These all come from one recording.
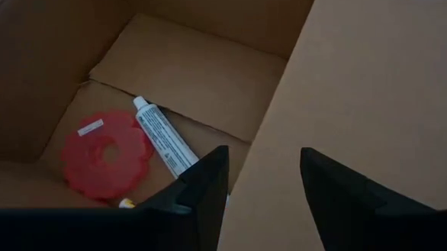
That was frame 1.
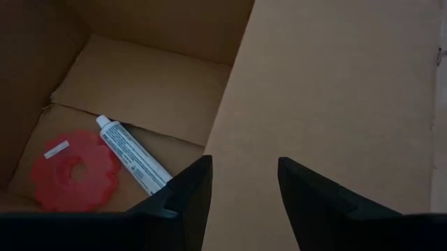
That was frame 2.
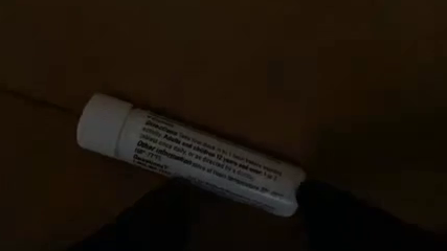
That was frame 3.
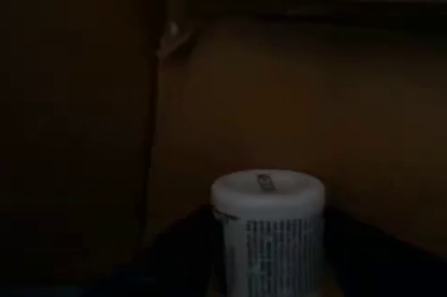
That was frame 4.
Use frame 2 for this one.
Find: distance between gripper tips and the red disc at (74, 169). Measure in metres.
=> Distance from the fingertips to the red disc at (74, 169): 0.315 metres.
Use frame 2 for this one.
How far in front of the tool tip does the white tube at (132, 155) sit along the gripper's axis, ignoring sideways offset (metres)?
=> The forward offset of the white tube at (132, 155) from the gripper's fingertips along the tool axis is 0.189 metres.
